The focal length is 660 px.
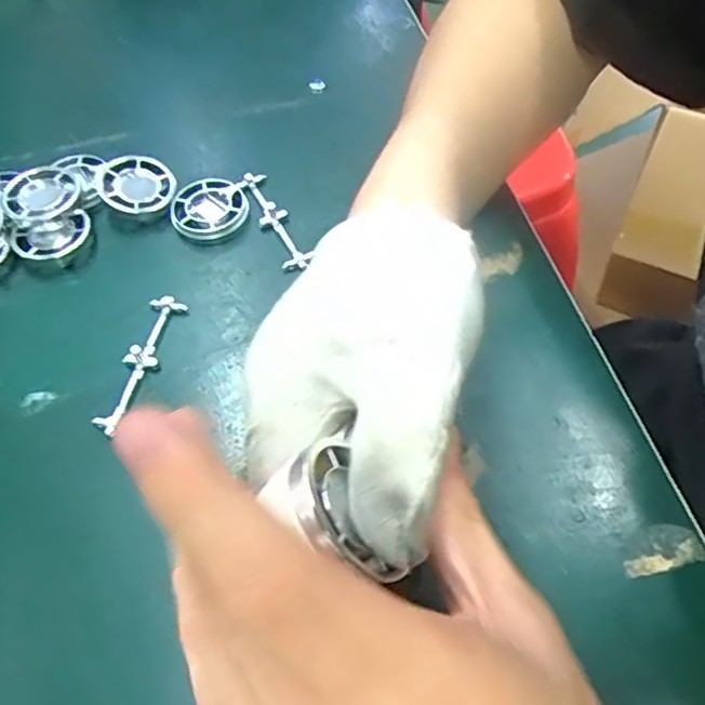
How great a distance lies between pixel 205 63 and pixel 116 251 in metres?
0.35

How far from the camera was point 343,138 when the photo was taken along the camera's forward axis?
0.76 m

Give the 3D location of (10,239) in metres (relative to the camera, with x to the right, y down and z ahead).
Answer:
(-0.171, -0.056, 0.331)

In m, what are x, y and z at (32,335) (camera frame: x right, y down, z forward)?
(-0.150, -0.008, 0.311)

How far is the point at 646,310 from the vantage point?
1.18m

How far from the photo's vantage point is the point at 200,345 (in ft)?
0.99

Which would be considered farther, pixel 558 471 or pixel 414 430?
pixel 558 471

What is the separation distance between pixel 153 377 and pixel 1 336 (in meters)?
0.08

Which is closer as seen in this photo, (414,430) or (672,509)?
(414,430)

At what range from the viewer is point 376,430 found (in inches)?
6.96

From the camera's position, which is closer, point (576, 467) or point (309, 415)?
point (309, 415)

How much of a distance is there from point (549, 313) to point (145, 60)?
1.503ft

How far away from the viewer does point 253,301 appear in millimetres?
320

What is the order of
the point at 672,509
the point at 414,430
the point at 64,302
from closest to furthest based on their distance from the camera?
the point at 414,430
the point at 672,509
the point at 64,302

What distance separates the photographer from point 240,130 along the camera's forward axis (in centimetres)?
72.0

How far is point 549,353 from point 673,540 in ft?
0.31

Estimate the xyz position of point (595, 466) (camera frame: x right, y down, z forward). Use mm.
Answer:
(102, 48, 279)

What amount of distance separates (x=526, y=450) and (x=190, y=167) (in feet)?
1.85

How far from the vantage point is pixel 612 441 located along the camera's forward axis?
0.922ft

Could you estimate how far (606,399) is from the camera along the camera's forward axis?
0.944ft

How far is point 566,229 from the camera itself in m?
0.81

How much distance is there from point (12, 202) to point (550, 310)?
27.4 cm

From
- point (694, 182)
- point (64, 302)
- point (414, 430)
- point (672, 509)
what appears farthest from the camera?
point (694, 182)
